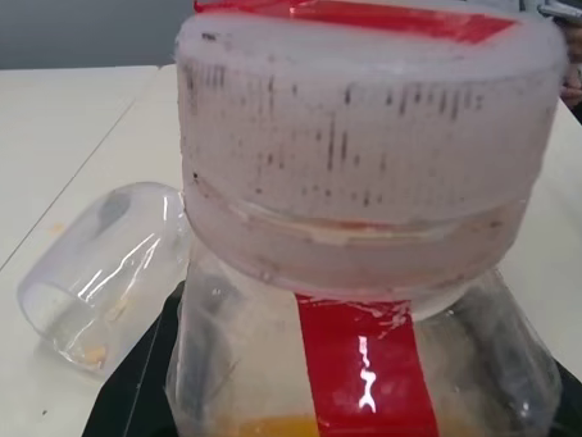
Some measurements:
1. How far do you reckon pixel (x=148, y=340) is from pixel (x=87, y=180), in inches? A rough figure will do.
Roughly 14 inches.
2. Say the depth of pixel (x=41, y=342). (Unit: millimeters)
Roughly 249 millimeters.
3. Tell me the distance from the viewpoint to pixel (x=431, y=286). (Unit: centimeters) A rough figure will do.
Roughly 6 centimeters.
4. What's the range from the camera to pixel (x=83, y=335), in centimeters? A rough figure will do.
Roughly 22 centimeters.
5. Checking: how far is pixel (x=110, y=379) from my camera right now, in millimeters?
Roughly 66 millimeters.
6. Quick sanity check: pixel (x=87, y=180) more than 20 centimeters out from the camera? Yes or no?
Yes.
